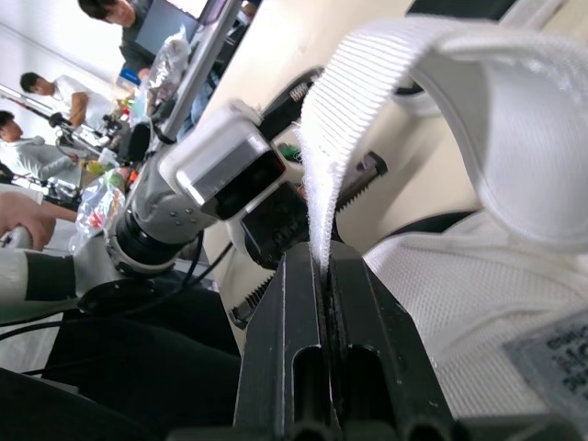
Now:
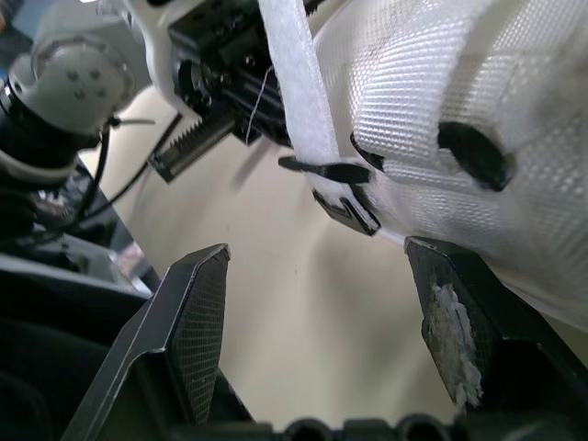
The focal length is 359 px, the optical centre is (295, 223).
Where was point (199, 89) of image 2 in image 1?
[266, 260]
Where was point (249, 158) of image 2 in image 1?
hidden
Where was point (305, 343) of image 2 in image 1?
out of view
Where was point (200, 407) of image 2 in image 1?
on the gripper
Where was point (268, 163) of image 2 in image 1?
hidden
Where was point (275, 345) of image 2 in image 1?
out of view
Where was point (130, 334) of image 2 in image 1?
on the gripper
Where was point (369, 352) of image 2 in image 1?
out of view
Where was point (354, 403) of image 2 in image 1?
out of view
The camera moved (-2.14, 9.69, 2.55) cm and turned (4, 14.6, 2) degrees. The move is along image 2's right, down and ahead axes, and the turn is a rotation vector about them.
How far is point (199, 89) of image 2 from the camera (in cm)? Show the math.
Same point in image 1: (266, 260)
Lens distortion: small
Corrected for the turn = (266, 260) rotated by (-4, -14.6, -2) degrees = (171, 291)
Shift in y = 291 - 89 = 202 px
Pixels from centre = 291 - 223 = 68 px
Depth = (focal length * move down - pixels from centre * move ahead) / shift = (359 * 9.69 - 68 * 2.55) / 202 = (3478.71 - 173.4) / 202 = 3305.31 / 202 = 16.4 cm
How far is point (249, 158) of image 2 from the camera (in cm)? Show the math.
Same point in image 1: hidden, so can't triangulate
Estimated depth ≈ 22.2 cm
